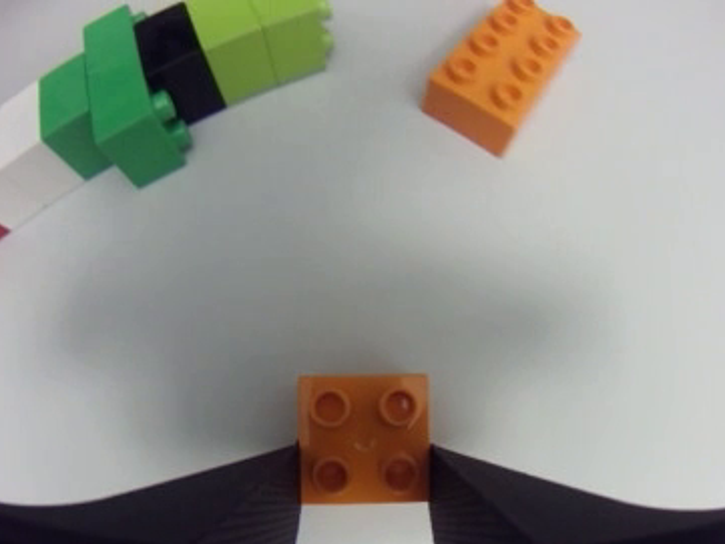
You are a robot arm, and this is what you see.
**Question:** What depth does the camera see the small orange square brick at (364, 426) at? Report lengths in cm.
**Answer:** Close to 11.0 cm.

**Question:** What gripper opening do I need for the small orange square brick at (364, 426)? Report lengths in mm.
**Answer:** 32 mm or so.

